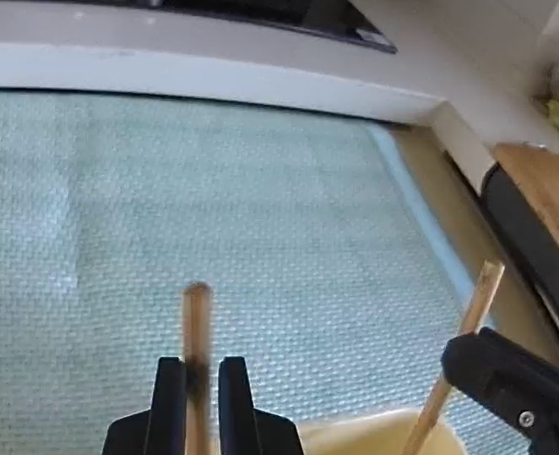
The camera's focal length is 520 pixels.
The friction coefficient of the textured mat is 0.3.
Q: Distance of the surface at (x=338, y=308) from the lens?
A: 0.417 m
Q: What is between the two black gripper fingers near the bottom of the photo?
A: A thin wooden stick
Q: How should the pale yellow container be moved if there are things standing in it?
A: Slowly, keeping it upright
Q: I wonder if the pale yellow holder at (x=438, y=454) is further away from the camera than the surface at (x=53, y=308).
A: no
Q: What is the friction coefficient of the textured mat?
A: 0.3
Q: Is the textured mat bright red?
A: No, the mat is a light blue-green.
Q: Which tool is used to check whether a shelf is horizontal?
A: A spirit level
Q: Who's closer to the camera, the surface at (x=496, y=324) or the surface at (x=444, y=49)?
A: the surface at (x=496, y=324)
